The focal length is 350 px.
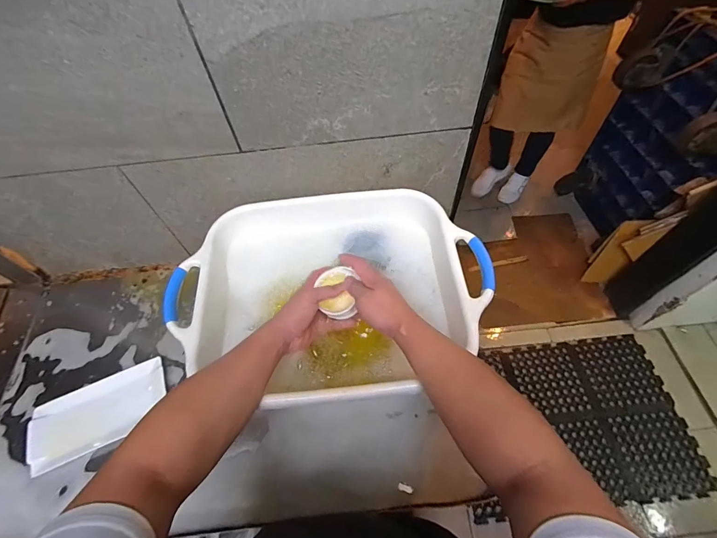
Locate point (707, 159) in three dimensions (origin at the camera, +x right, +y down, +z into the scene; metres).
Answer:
(1.274, -0.399, 1.285)

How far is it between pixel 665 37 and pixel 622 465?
1.61 meters

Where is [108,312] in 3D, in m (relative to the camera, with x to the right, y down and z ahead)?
(-0.552, 0.096, 0.778)

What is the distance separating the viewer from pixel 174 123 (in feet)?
1.71

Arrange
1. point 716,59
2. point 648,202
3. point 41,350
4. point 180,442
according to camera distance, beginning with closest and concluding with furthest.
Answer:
point 180,442 < point 41,350 < point 716,59 < point 648,202

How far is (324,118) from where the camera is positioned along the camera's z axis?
0.54 meters

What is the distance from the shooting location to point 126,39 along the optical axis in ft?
1.41

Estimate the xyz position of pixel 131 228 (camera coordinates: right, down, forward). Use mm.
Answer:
(-465, -84, 723)

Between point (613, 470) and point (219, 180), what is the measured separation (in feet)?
5.35

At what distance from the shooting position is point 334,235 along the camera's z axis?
697 millimetres

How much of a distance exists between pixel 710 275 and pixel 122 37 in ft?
5.69

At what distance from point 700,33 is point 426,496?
69.15 inches

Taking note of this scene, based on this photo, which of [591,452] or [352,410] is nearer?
[352,410]

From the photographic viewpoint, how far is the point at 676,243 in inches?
53.44

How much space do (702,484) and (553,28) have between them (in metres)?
1.79

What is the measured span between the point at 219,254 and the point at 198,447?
33.8cm

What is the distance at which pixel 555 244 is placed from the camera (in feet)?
6.21

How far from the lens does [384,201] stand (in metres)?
0.68

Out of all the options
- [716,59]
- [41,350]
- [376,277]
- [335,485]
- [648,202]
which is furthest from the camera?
[648,202]

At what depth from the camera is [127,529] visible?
0.920 ft

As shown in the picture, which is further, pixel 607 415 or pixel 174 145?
pixel 607 415

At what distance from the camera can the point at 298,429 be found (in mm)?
633

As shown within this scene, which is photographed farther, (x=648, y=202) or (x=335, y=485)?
(x=648, y=202)
